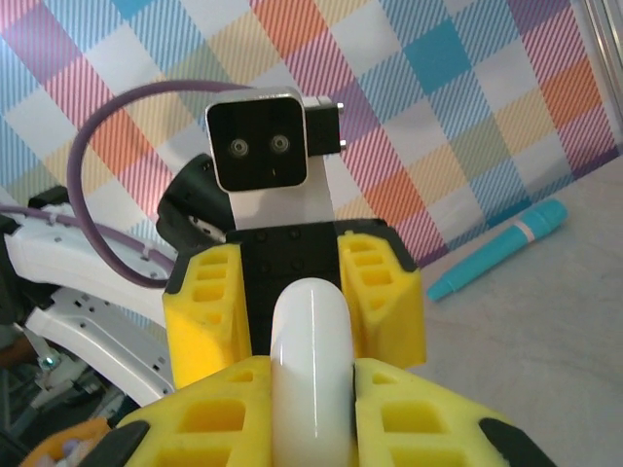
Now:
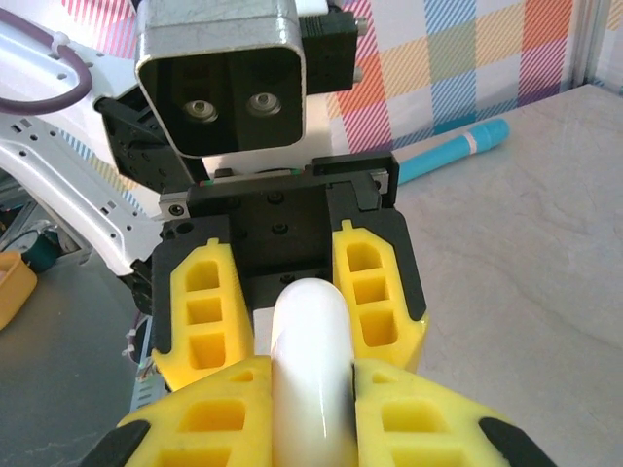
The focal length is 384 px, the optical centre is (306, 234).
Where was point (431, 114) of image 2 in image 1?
[479, 209]
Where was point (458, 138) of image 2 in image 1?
[510, 228]
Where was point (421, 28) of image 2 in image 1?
[441, 136]
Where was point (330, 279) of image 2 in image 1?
hidden
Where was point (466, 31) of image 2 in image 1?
[488, 127]
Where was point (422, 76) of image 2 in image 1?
[457, 177]
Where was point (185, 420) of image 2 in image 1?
on the gripper
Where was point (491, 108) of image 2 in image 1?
[545, 189]
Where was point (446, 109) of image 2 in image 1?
[494, 201]
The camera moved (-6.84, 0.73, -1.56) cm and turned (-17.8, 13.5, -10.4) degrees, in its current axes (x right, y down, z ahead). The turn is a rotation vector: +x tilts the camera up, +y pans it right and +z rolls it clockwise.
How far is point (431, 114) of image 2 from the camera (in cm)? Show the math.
In image 1: (479, 209)
Lens distortion: small
Corrected for the turn = (479, 209) rotated by (17.8, -13.5, 10.4) degrees = (398, 114)
Shift in x = 398 − 431 = -33 px
Pixels from centre = 398 − 306 = 92 px
Depth = (focal length × move right − pixels from centre × move ahead) ÷ shift = (384 × (-6.84) − 92 × (-1.56)) ÷ (-33) = (-2626.56 − (-143.52)) ÷ (-33) = -2483.04 ÷ (-33) = 75.2 cm
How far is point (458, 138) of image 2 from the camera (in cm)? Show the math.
In image 1: (510, 228)
Lens distortion: small
Corrected for the turn = (510, 228) rotated by (17.8, -13.5, 10.4) degrees = (419, 139)
Shift in x = 419 − 458 = -39 px
Pixels from centre = 419 − 306 = 113 px
Depth = (focal length × move right − pixels from centre × move ahead) ÷ shift = (384 × (-6.84) − 113 × (-1.56)) ÷ (-39) = (-2626.56 − (-176.28)) ÷ (-39) = -2450.28 ÷ (-39) = 62.8 cm
